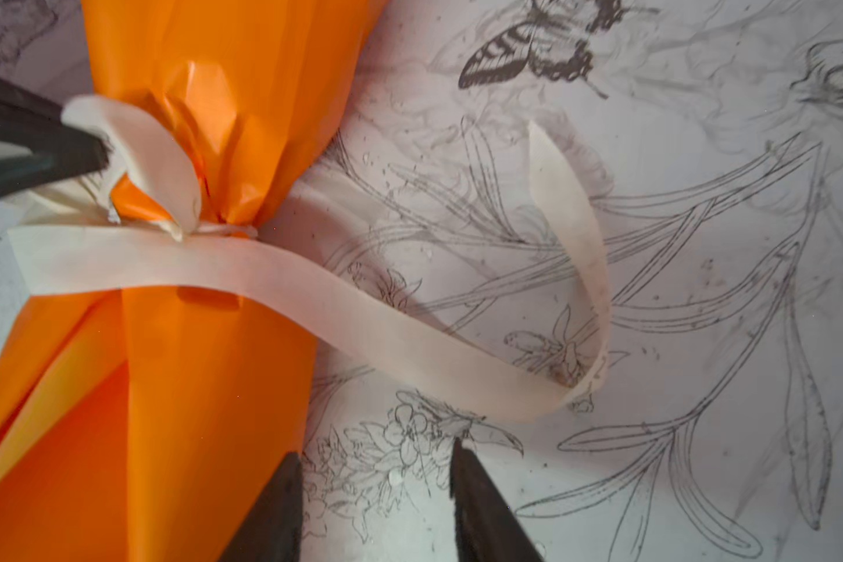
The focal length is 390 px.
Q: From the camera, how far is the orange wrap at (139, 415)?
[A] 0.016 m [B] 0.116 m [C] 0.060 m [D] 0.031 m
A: [B]
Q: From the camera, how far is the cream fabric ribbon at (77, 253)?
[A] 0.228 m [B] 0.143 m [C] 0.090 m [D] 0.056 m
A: [B]
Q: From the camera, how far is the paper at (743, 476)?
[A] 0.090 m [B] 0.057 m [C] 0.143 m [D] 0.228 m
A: [C]
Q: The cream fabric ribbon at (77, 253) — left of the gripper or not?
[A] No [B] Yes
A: [B]
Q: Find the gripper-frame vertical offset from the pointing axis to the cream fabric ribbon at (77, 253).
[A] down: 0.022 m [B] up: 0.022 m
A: [B]
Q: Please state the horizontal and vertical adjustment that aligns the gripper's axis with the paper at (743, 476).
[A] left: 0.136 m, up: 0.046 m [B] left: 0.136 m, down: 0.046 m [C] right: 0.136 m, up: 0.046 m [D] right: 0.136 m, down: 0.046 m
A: [D]
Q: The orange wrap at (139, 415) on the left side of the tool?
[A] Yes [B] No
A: [A]
